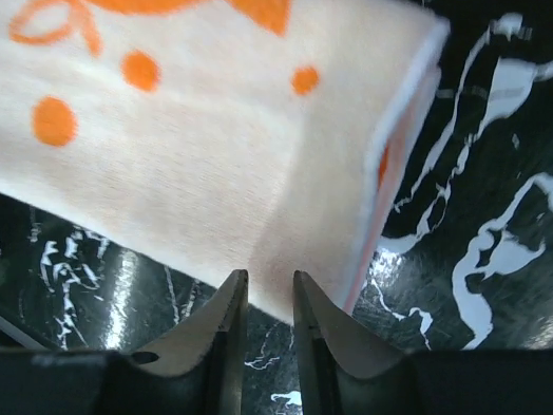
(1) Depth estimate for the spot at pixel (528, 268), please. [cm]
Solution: 15.5 cm.
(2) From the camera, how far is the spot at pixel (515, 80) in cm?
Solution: 14.1 cm.
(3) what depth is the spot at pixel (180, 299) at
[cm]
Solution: 22.8 cm.
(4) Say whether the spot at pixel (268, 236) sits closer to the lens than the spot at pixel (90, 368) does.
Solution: No.
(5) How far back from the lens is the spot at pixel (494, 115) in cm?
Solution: 14.6 cm.
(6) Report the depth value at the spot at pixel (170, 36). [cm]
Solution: 16.3 cm.
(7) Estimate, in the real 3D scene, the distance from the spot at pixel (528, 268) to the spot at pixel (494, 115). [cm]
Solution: 5.9 cm.
